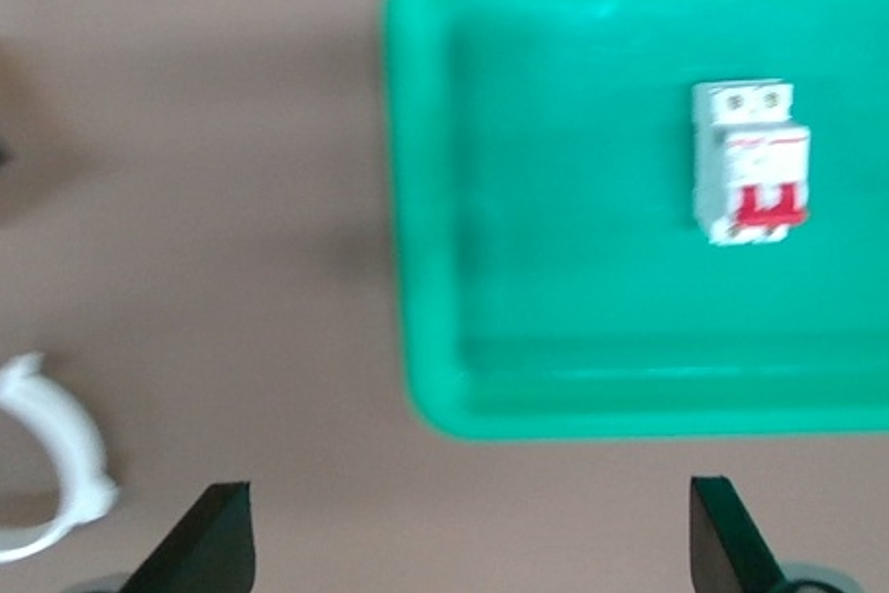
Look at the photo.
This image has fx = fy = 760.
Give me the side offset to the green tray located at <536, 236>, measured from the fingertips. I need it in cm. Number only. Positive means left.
-2.2
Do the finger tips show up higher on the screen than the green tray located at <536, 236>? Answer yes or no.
No
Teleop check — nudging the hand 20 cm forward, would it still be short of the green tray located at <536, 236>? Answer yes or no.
Yes
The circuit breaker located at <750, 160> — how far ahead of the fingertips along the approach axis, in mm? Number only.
187
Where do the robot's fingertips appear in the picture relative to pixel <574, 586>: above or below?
Above
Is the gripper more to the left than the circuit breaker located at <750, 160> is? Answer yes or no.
Yes
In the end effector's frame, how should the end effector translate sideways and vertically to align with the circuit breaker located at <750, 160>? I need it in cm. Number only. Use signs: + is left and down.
-11.6, -6.4
